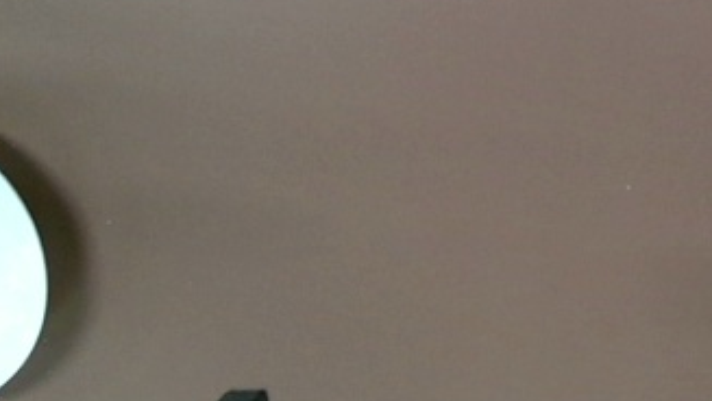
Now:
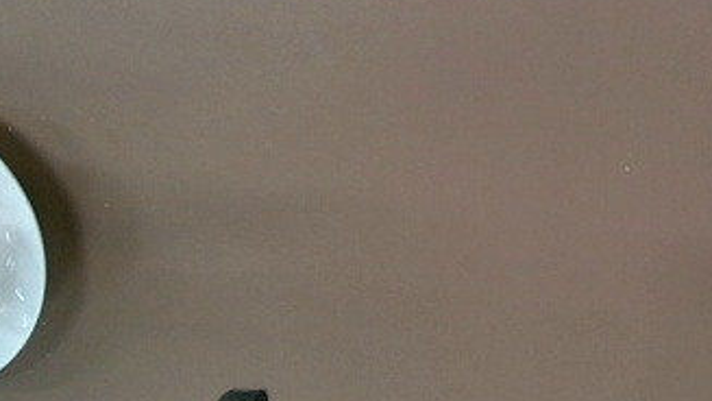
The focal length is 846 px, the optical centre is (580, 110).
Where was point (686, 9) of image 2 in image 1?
[688, 29]
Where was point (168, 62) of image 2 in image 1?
[172, 79]
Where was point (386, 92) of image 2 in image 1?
[388, 110]
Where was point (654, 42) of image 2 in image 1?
[655, 61]
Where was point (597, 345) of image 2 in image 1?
[598, 364]
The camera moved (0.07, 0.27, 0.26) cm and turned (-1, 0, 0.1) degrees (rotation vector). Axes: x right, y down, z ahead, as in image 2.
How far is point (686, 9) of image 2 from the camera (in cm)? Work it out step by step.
Match in image 1: (688, 29)
Lens distortion: small
With the camera's turn undone = (688, 29) rotated by (1, 0, -0.1) degrees = (688, 14)
Parallax in y = 14 - 9 = 5 px, too small to triangulate
Estimated depth ≈ 56.0 cm
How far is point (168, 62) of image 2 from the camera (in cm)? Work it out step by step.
Match in image 1: (172, 79)
Lens distortion: small
With the camera's turn undone = (172, 79) rotated by (1, 0, -0.1) degrees = (172, 65)
Parallax in x = 172 - 168 = 4 px, too small to triangulate
Estimated depth ≈ 58.3 cm
